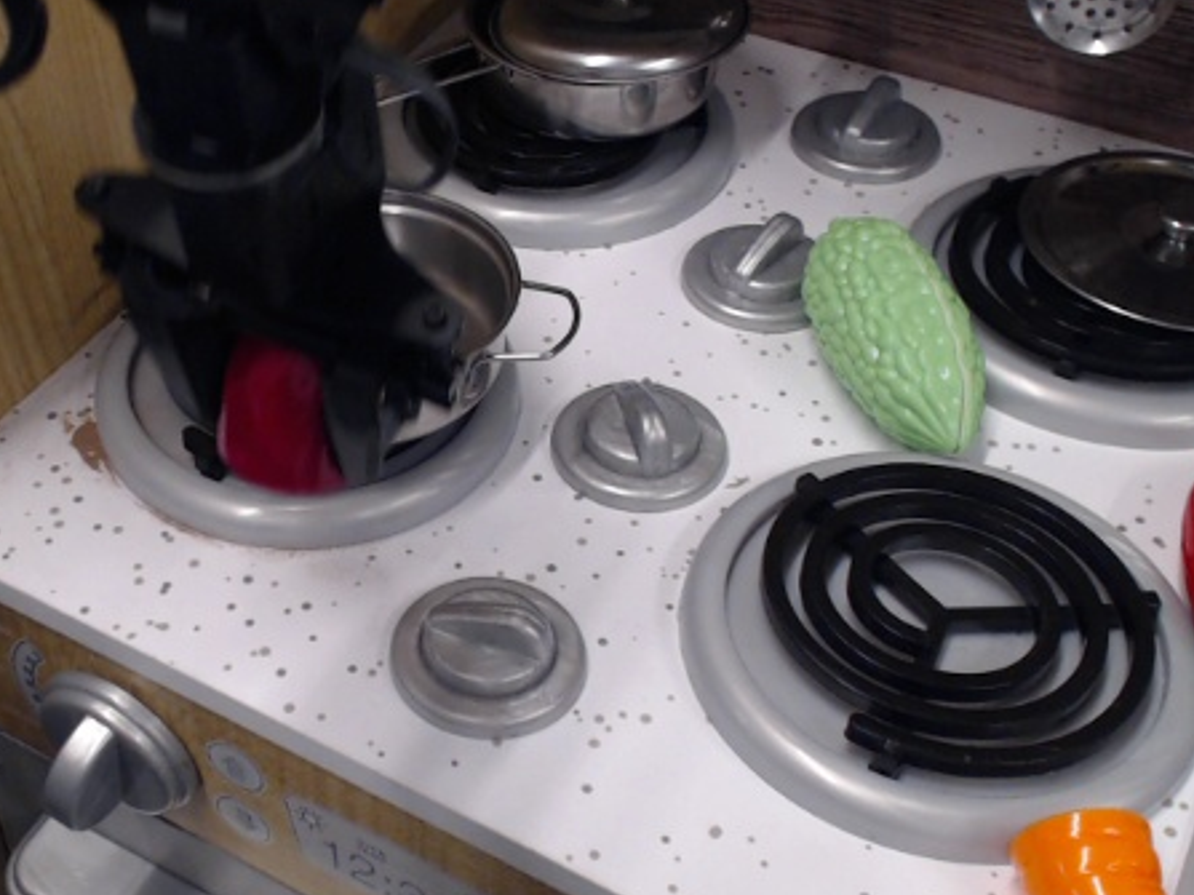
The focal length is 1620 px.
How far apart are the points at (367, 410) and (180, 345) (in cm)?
5.8
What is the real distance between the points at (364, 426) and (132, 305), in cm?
6.5
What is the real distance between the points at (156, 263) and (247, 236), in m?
0.049
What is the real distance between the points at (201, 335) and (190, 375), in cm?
1.1
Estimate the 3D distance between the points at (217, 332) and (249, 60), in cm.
12.3
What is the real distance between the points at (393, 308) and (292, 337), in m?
0.036
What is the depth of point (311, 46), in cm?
31.1
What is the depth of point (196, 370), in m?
0.418
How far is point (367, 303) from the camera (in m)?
0.363
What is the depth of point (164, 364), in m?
0.414
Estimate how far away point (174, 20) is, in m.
0.303
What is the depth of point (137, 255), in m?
0.393
